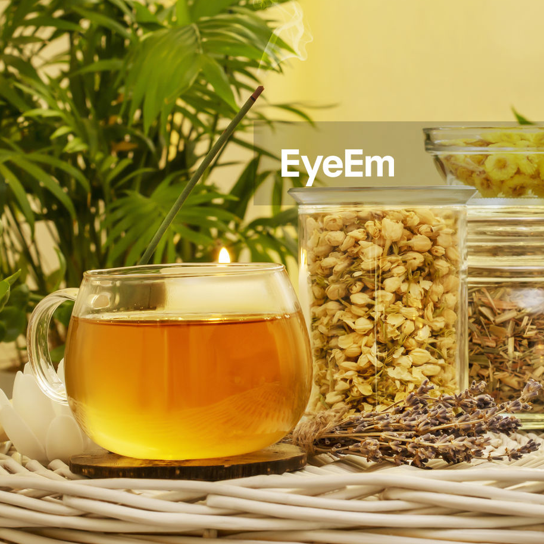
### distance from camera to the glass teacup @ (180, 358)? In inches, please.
~22 inches.

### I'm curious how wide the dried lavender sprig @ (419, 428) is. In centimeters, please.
~4 centimeters.

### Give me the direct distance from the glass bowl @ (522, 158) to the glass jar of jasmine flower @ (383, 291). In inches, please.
~5 inches.

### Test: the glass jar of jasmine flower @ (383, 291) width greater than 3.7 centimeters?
Yep.

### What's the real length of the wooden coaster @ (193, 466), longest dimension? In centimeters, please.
~10 centimeters.

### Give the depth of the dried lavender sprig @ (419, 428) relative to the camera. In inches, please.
~23 inches.

